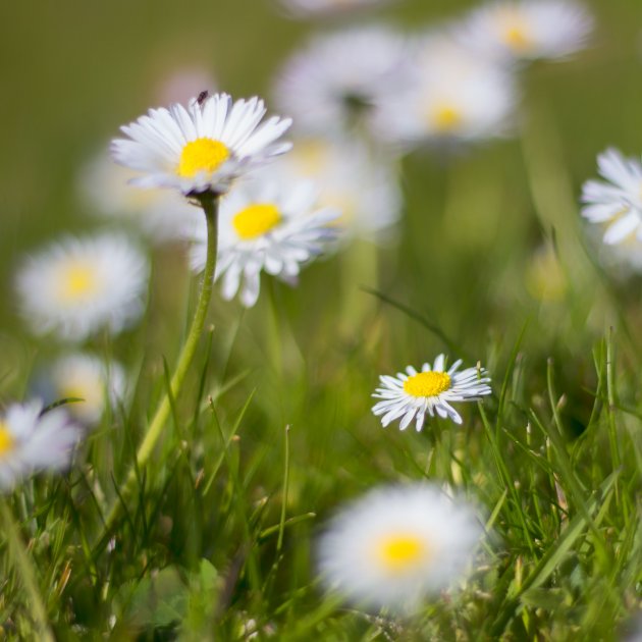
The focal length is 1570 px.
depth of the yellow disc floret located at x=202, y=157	21.0 centimetres
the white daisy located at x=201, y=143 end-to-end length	2.4 centimetres
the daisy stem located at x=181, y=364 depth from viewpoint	21.5 centimetres
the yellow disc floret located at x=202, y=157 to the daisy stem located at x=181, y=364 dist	2.9 centimetres
